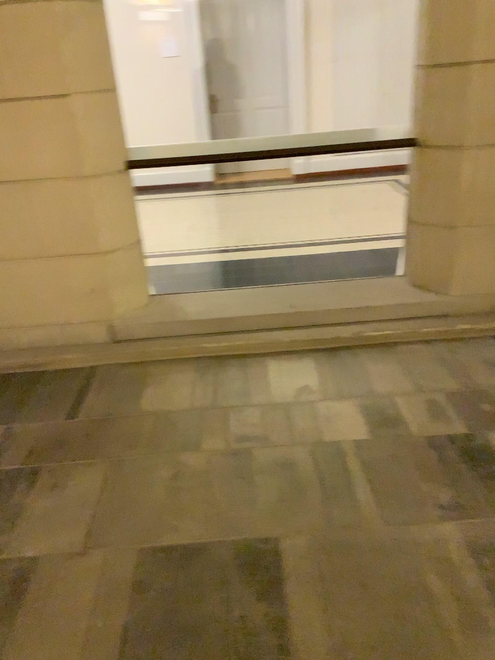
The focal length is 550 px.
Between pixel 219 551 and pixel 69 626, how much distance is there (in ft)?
1.54

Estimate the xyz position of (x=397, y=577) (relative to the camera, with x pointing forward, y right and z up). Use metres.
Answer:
(1.59, 0.44, -0.74)

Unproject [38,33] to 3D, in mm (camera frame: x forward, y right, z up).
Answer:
(2523, -955, 1330)

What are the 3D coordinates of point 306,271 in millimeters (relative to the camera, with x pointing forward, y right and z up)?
(4098, 451, 389)

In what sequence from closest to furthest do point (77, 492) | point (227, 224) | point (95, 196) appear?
point (77, 492), point (95, 196), point (227, 224)

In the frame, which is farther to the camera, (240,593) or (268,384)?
(268,384)

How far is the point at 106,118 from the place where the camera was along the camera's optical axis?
2.74m

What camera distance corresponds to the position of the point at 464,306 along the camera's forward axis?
297 cm

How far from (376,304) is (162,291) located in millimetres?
1438

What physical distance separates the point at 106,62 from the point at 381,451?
7.20 ft

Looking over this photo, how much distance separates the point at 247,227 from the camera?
4.78m

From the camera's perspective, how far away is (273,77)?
9.51ft

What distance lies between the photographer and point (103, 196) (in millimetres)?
2857

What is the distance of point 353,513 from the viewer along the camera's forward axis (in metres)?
1.82

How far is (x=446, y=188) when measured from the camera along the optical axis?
9.51 ft

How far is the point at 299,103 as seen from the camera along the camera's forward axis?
2.94 metres

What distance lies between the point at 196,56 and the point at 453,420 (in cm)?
218

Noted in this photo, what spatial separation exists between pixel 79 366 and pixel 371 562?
1856 millimetres

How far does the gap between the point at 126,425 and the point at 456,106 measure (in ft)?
7.25

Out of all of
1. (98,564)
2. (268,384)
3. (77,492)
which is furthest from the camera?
(268,384)

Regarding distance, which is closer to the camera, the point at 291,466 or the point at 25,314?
the point at 291,466

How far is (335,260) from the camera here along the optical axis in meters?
4.18
